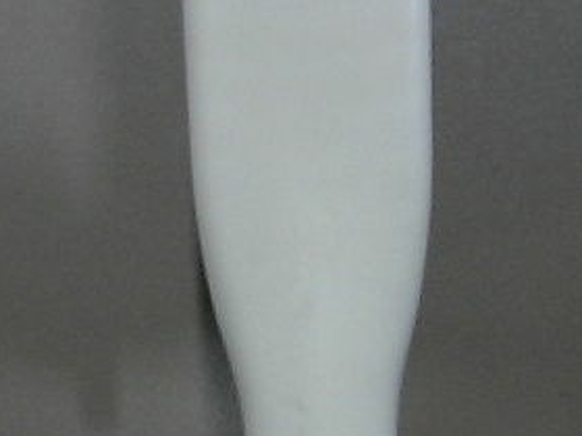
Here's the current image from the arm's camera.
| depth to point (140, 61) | 8.0 inches |
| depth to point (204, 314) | 8.3 inches |
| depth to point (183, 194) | 8.1 inches |
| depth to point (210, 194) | 7.4 inches |
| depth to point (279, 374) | 7.5 inches |
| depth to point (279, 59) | 7.0 inches |
